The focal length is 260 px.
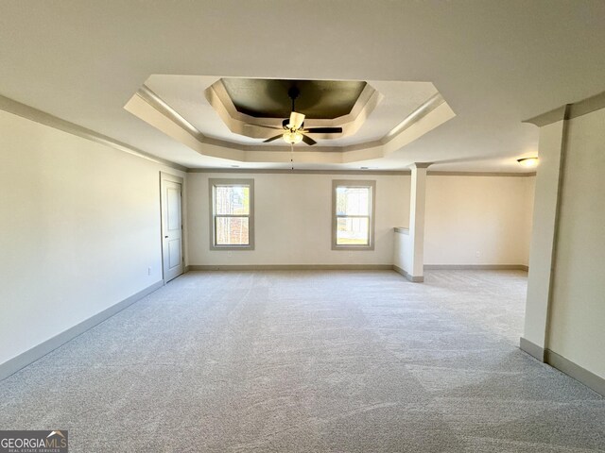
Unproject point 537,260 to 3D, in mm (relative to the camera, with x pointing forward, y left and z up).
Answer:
(2656, -2370, -339)

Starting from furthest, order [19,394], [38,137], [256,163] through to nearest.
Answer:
[256,163]
[38,137]
[19,394]

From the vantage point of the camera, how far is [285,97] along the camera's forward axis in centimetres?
335

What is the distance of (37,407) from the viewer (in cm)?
191

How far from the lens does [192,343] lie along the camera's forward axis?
2850 millimetres

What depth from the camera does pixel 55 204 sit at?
8.98ft

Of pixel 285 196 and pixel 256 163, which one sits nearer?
pixel 256 163

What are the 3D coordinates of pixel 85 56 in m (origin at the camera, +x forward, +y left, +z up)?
(1.63, 1.34, 1.05)

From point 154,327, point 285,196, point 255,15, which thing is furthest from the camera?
point 285,196

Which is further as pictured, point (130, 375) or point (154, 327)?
point (154, 327)

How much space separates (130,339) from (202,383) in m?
1.33

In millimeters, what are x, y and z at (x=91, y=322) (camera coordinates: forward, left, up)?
(3207, 2574, -1169)

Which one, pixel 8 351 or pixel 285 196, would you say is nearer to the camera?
pixel 8 351

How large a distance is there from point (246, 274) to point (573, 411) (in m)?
5.16

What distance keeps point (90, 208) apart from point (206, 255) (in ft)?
10.5

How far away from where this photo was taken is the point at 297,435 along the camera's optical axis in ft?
5.57

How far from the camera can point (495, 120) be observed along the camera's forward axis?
271cm

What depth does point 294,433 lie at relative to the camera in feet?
5.62

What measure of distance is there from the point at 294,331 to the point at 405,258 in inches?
141

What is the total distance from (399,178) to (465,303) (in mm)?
3239

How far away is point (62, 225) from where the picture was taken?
111 inches

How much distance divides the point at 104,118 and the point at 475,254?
7557 millimetres

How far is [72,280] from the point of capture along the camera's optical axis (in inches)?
116
